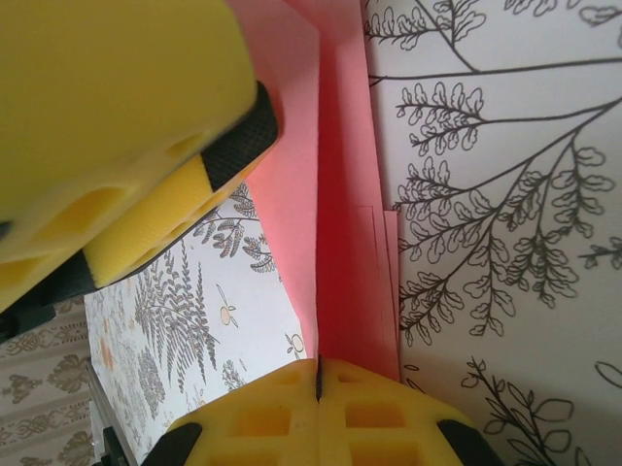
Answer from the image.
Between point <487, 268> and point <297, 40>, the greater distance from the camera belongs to point <297, 40>.
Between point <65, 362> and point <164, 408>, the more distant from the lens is point <65, 362>.
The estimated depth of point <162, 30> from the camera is 44 mm.
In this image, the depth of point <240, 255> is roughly 141 mm.
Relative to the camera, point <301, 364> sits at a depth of 85 mm.
